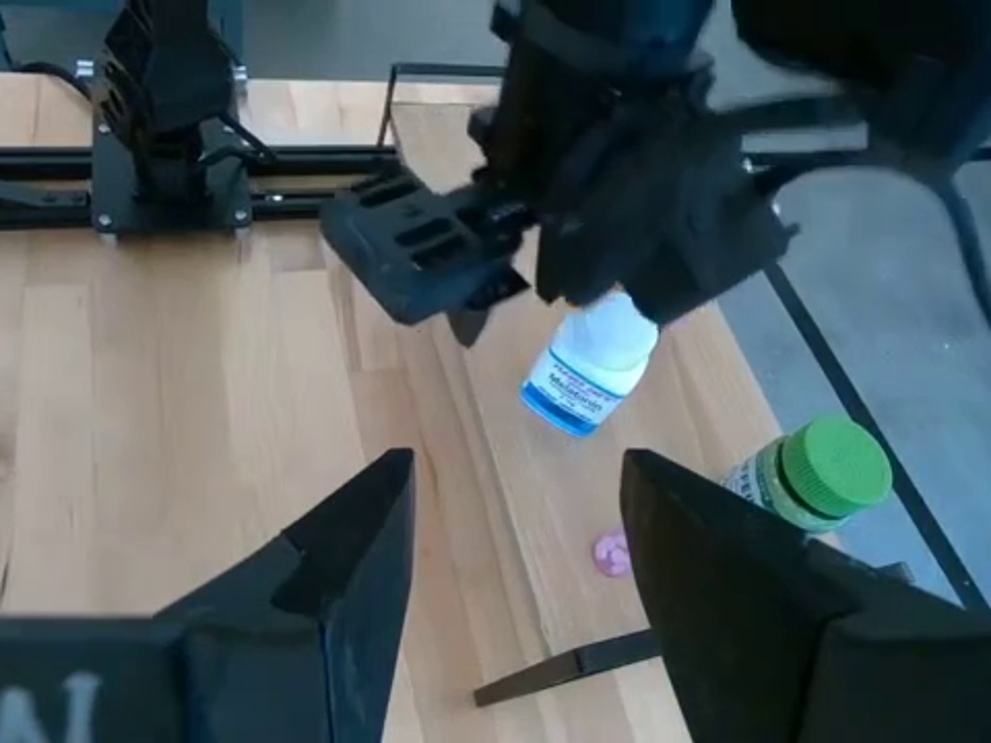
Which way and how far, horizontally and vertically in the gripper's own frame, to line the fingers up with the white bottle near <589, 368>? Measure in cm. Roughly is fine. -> It's 6 cm to the right and 6 cm down in the gripper's frame.
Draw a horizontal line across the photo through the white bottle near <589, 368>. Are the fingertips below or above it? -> In the photo, the fingertips are below the white bottle near <589, 368>.
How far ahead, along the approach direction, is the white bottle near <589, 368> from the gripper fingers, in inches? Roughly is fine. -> 9 in along the approach axis.
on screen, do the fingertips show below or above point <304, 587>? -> The fingertips appear above point <304, 587> in the photo.
